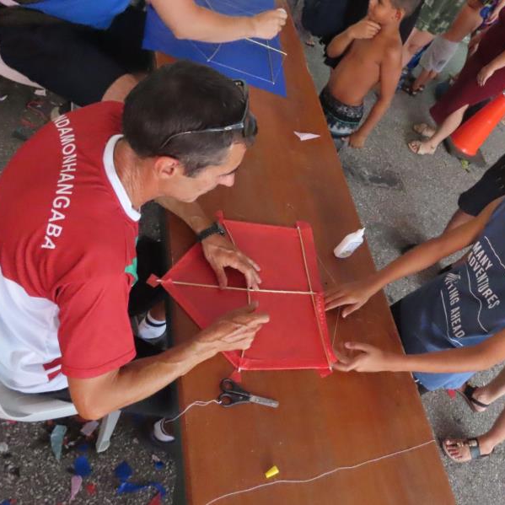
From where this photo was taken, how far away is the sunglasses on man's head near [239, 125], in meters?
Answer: 1.081 m
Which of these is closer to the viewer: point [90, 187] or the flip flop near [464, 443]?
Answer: Point [90, 187]
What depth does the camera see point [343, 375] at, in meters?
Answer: 1.233 m
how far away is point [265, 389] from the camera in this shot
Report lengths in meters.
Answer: 1.139 m
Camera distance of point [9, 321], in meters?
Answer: 1.088 m
